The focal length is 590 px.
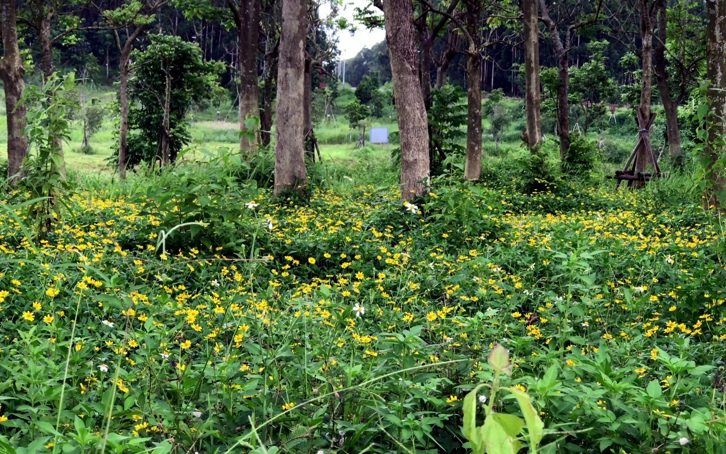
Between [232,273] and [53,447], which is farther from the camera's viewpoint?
[232,273]

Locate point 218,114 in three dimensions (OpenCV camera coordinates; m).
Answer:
(-12.18, -9.42, 50.06)

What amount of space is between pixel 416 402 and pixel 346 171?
12.7m

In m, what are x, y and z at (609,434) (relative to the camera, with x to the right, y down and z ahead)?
(0.76, 0.64, 1.83)

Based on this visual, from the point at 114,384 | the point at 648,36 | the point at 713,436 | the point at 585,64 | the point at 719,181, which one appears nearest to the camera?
the point at 114,384

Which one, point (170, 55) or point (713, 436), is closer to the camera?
point (713, 436)

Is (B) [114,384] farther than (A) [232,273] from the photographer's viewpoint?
No

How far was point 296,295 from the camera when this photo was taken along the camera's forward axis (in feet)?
12.2

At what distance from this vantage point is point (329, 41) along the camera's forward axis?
2697cm

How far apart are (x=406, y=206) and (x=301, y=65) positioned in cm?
368

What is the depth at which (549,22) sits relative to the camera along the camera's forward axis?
1530cm

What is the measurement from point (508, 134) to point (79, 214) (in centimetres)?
4028

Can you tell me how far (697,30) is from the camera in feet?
58.2

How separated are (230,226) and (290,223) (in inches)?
53.7

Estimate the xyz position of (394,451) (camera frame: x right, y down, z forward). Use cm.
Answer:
(10, 69, 183)

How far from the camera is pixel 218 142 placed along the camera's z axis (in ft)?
117

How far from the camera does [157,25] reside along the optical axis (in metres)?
52.2

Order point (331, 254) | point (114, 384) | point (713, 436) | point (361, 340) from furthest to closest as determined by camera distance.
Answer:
1. point (331, 254)
2. point (361, 340)
3. point (713, 436)
4. point (114, 384)

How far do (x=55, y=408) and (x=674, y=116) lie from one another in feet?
56.8

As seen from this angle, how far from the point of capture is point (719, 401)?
2068 mm

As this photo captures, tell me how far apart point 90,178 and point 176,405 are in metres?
9.62

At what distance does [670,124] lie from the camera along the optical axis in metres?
16.1

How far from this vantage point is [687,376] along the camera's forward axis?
2471 millimetres
